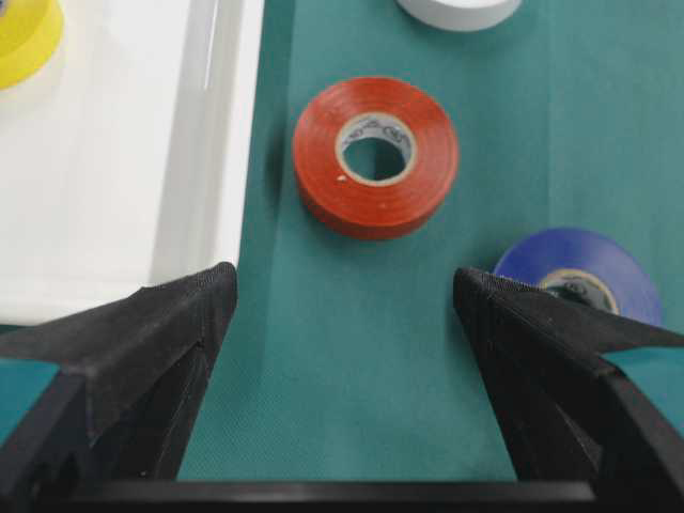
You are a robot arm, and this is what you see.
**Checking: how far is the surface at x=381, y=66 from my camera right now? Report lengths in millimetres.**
341 millimetres

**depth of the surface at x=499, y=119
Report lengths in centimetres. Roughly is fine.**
33 centimetres

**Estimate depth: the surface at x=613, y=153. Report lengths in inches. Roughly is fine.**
13 inches

